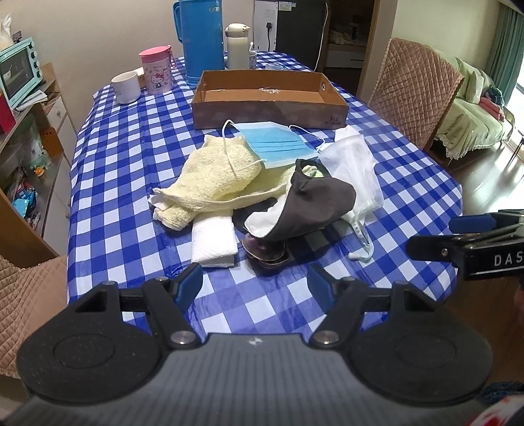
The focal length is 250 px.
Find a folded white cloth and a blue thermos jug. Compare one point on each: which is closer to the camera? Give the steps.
Folded white cloth: at (212, 242), depth ≈ 30.1 cm
Blue thermos jug: at (199, 36), depth ≈ 55.9 cm
Comparison: 30.1 < 55.9
Closer: folded white cloth
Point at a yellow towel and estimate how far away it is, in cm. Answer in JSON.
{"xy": [216, 174], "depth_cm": 33.5}
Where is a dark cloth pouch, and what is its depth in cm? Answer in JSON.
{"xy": [314, 203], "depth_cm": 28.6}
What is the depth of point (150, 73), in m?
0.592
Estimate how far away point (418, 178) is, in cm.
43.2
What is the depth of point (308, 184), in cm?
29.7
